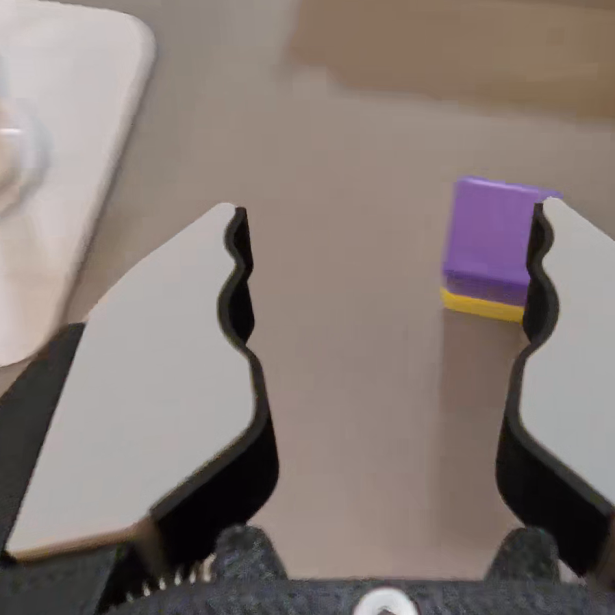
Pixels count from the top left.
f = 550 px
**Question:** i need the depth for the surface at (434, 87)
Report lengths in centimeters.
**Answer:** around 30.1 centimeters

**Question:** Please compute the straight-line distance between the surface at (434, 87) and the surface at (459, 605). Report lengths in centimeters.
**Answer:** around 29.9 centimeters

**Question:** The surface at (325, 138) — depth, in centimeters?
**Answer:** around 31.5 centimeters

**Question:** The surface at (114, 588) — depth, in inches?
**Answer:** around 2.5 inches

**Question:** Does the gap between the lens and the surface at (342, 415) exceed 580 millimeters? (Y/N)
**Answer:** N

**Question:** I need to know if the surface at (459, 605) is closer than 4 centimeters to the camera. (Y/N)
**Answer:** N

